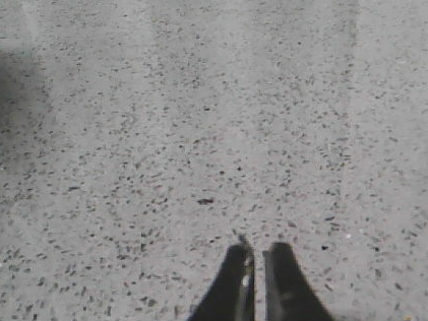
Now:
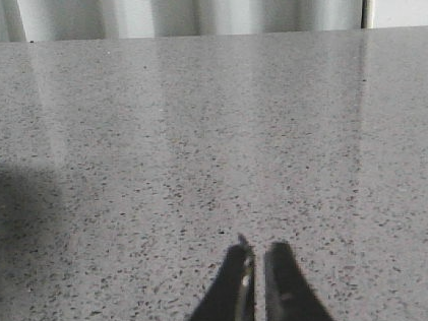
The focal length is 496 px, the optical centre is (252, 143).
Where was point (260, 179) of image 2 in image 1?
[248, 56]
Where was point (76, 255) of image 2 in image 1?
[52, 134]
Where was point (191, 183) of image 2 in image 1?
[174, 61]
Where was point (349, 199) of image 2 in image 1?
[343, 73]
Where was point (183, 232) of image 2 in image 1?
[166, 109]
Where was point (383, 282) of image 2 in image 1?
[378, 152]
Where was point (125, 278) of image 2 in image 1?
[104, 155]
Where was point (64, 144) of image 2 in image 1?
[35, 25]
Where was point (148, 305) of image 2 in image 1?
[130, 180]
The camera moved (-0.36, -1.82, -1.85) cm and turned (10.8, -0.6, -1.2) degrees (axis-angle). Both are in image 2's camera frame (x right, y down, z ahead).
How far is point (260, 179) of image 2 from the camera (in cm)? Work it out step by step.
Same point in image 1: (248, 56)
Lens distortion: small
With the camera's turn undone = (248, 56) rotated by (-10.8, 0.6, 1.2) degrees = (254, 150)
Parallax in y = 150 − 179 = -29 px
Pixels from centre = 150 − 143 = 7 px
Depth = (focal length × move down − pixels from centre × move ahead) ÷ parallax = (496 × (-1.82) − 7 × (-1.85)) ÷ (-29) = (-902.72 − (-12.95)) ÷ (-29) = -889.77 ÷ (-29) = 30.7 cm
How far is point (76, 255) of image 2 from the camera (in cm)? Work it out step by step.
Same point in image 1: (52, 134)
Lens distortion: small
With the camera's turn undone = (52, 134) rotated by (-10.8, 0.6, 1.2) degrees = (55, 224)
Parallax in y = 224 − 255 = -31 px
Pixels from centre = 224 − 143 = 81 px
Depth = (focal length × move down − pixels from centre × move ahead) ÷ parallax = (496 × (-1.82) − 81 × (-1.85)) ÷ (-31) = (-902.72 − (-149.85)) ÷ (-31) = -752.87 ÷ (-31) = 24.3 cm
